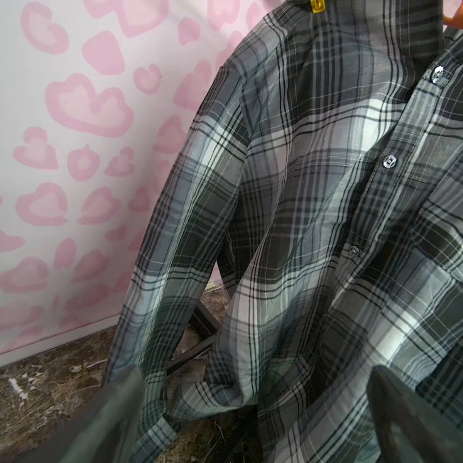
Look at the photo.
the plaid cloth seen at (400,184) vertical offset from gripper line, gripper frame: 1.8 cm up
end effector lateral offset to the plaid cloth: 13.2 cm right
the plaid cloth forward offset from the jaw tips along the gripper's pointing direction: 16.4 cm
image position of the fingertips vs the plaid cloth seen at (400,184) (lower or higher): lower
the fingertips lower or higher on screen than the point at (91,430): higher
